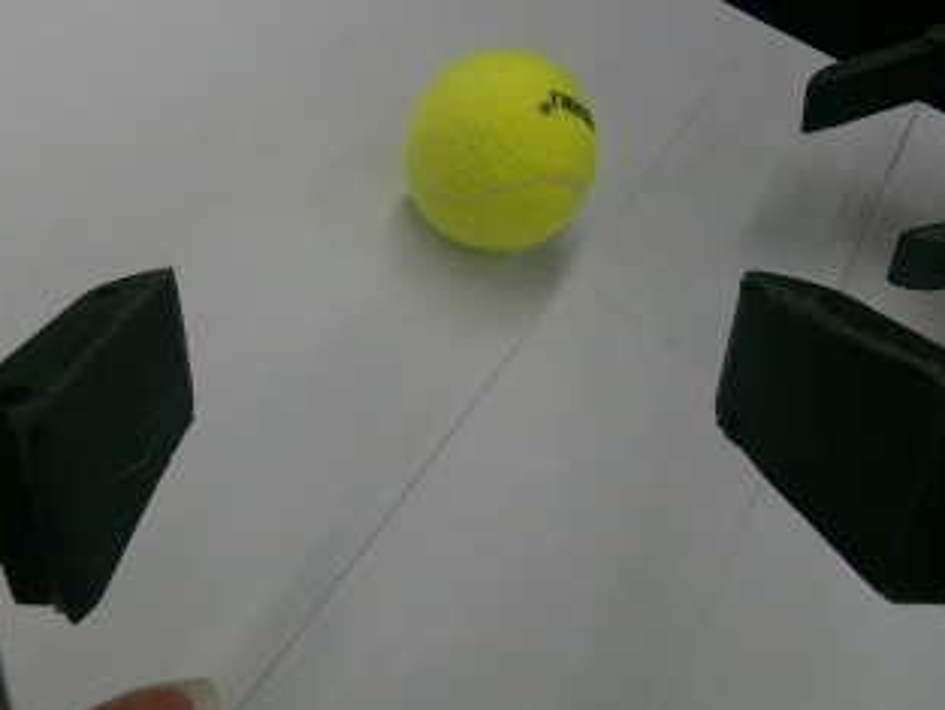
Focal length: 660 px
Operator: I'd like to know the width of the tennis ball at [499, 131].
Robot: 6.1 centimetres
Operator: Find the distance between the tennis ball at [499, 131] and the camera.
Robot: 19.7 centimetres
